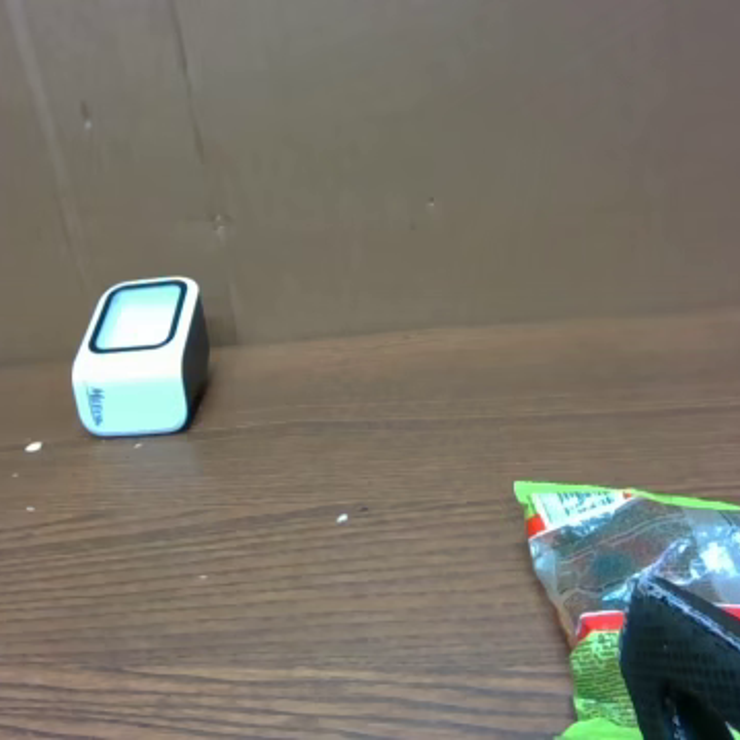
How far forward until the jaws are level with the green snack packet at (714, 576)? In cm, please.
The green snack packet at (714, 576): 13.0 cm.
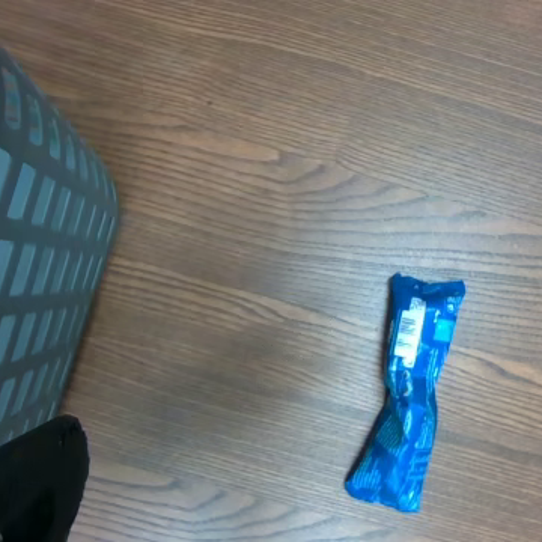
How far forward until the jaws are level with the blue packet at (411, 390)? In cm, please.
The blue packet at (411, 390): 23.1 cm.
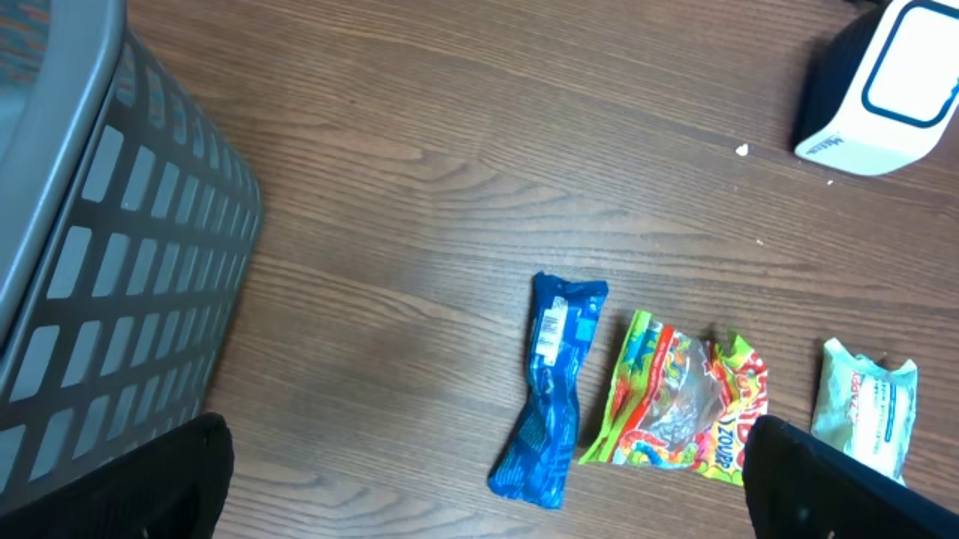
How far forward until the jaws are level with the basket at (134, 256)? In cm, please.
The basket at (134, 256): 12.8 cm.
